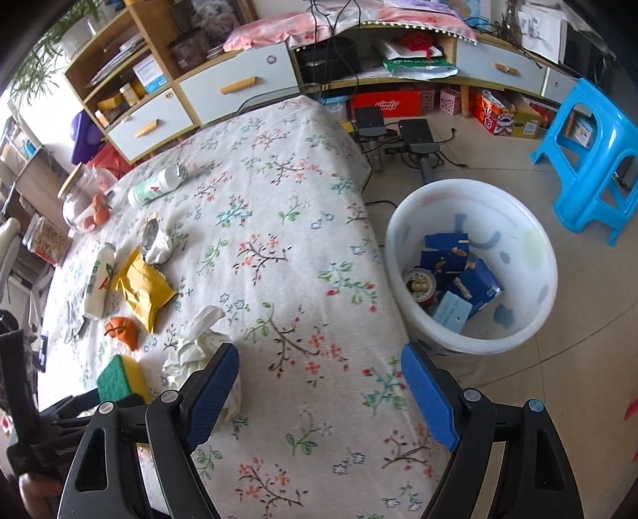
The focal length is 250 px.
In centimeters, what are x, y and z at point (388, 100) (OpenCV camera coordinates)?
(25.9, -61.1, 77.8)

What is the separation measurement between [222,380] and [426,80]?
936 millimetres

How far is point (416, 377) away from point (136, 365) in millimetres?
261

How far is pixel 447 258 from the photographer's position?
31.3 centimetres

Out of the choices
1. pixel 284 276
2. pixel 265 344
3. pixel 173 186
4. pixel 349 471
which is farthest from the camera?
pixel 173 186

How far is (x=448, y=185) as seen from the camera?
0.242 m

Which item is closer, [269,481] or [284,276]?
[269,481]

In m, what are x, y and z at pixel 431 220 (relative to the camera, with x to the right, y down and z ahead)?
(0.139, -0.051, 0.283)

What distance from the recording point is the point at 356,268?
199 mm

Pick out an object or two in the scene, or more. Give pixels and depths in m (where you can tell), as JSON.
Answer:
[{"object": "crumpled paper", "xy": [191, 347], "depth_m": 0.145}, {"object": "white trash tub", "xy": [404, 222], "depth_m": 0.239}, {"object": "blue stool", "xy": [591, 158]}]

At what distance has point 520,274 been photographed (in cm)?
22.8

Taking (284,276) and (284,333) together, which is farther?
(284,276)

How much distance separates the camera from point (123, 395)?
14.8 cm

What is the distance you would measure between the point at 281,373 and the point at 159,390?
0.438 ft

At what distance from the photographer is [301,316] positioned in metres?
0.187

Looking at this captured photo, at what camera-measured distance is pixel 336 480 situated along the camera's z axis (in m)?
0.117

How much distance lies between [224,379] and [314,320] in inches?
3.87

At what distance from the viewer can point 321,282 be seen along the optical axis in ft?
0.651
